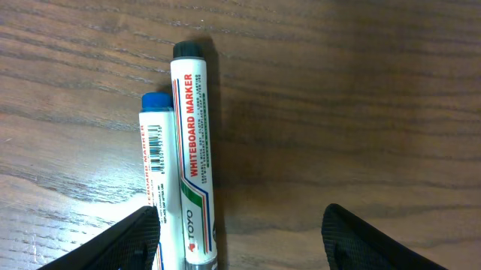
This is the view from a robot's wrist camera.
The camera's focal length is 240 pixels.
Lining up the fingers on the whiteboard marker located at 188,64 means moving them 2.2 centimeters to the left and 5.5 centimeters up.
In the gripper's forward direction, the gap from the tips to the whiteboard marker located at 188,64 measures 3.8 centimeters.
